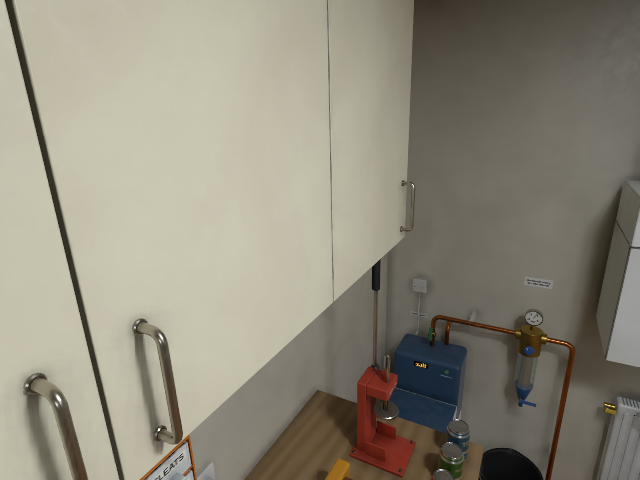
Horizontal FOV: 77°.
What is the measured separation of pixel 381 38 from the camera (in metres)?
0.83

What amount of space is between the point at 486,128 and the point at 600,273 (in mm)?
760

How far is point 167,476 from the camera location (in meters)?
0.69

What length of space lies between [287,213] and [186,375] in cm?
26.0

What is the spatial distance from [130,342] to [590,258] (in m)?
1.82

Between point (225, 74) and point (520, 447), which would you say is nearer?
point (225, 74)

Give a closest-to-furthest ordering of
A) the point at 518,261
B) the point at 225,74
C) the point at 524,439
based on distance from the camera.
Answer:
1. the point at 225,74
2. the point at 518,261
3. the point at 524,439

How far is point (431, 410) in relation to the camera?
1.85 meters

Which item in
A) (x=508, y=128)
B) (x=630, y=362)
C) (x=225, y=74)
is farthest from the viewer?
(x=508, y=128)

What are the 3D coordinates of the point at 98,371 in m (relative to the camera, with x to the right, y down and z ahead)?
(-0.197, 0.117, 0.358)

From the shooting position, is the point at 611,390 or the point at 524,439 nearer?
the point at 611,390

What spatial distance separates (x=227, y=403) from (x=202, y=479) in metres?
0.18

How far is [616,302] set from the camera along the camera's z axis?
1.36m

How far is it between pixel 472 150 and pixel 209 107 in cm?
155.7

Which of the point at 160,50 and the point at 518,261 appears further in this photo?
the point at 518,261

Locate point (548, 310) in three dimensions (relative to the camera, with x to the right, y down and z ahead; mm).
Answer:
(1021, 315, 1792)

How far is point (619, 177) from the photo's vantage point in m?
1.53

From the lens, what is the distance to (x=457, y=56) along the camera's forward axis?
1678 millimetres

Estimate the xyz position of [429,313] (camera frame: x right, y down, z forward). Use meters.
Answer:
(0.567, 0.380, 2.076)

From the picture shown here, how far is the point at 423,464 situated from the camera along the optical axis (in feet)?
3.94

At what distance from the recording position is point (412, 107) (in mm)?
1823

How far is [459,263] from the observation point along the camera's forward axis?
1925mm

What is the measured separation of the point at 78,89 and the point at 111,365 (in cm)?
23.8
